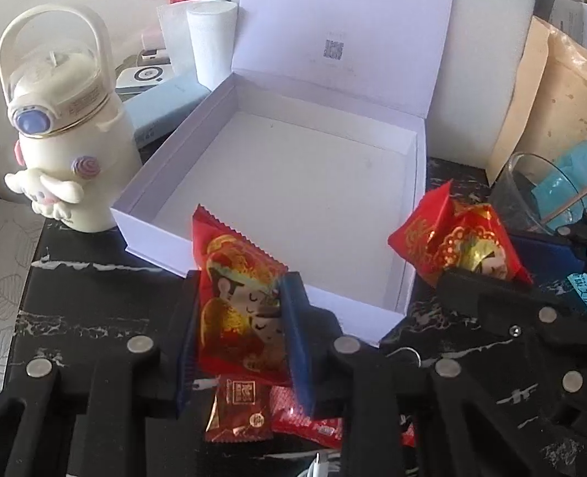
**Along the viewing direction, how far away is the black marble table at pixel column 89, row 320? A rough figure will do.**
About 9 inches

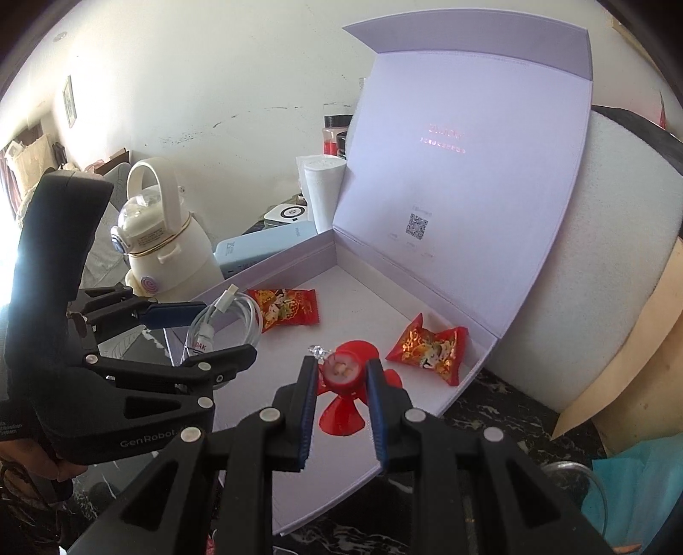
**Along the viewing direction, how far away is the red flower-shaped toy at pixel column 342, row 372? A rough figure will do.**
About 4 inches

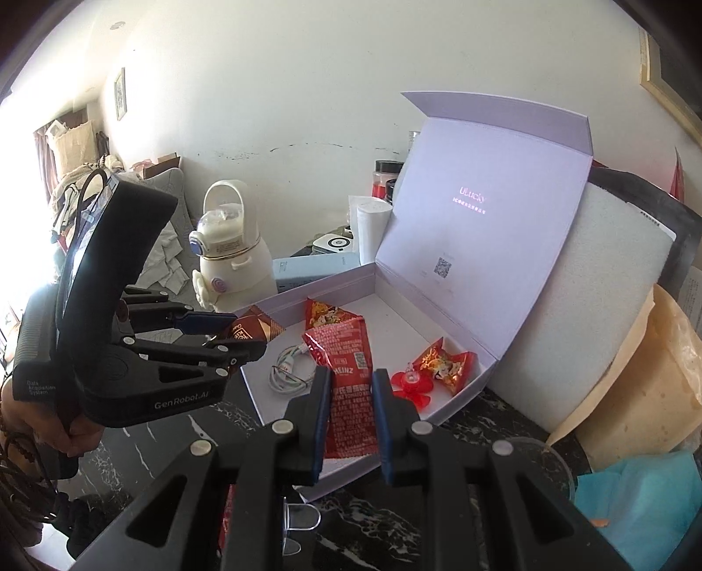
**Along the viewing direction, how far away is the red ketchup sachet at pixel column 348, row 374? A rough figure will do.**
About 5 inches

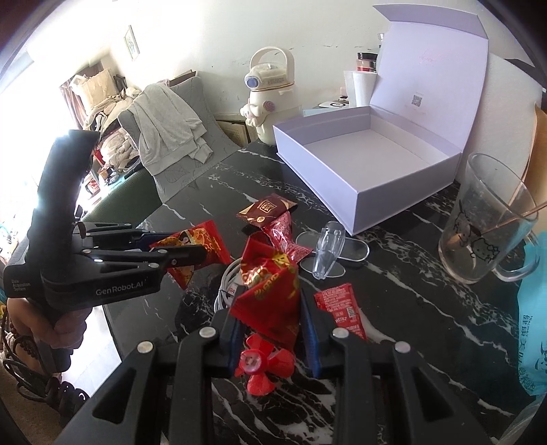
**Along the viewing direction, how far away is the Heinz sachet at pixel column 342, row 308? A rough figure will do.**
About 6 inches

